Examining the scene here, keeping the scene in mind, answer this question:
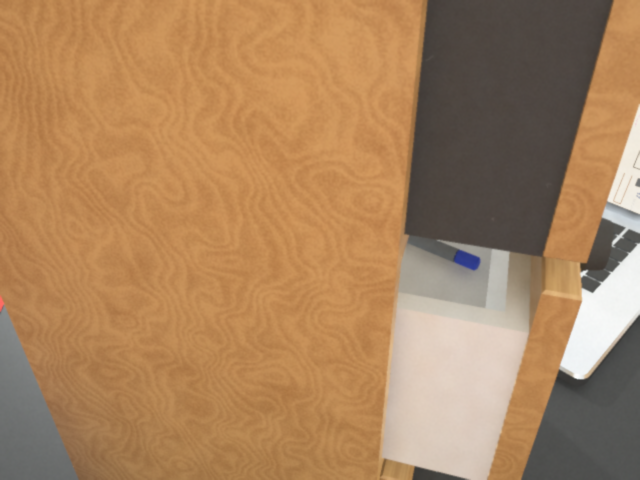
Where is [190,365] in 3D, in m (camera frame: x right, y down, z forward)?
(-0.050, 0.048, 0.239)

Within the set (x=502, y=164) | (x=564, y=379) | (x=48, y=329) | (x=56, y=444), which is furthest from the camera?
(x=564, y=379)

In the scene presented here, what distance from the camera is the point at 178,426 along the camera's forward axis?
0.268m

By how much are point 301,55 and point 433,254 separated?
24.0cm

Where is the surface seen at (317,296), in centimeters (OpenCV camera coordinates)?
(-0.1, 1.8, 19.8)

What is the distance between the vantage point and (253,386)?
23.6 centimetres

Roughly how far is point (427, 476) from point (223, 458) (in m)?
0.180

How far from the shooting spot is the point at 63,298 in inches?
9.31

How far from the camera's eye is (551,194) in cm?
17.2

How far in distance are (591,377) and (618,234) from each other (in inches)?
7.11

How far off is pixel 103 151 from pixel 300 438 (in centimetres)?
13.5

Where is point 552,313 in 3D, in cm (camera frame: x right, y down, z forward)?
(7.3, 2.3, 19.4)

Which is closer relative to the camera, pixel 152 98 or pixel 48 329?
pixel 152 98

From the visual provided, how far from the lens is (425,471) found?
40.5 cm

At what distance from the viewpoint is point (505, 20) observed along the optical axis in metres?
0.149

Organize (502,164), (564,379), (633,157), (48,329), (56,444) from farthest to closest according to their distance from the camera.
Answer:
(633,157)
(564,379)
(56,444)
(48,329)
(502,164)

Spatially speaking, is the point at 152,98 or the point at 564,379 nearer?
the point at 152,98

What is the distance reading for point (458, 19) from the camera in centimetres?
15.2

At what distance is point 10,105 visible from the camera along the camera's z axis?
18.7cm

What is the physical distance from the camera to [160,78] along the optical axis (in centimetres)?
16.6

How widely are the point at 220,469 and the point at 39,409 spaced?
0.228 metres

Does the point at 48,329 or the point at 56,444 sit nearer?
the point at 48,329

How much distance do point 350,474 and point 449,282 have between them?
0.138 metres
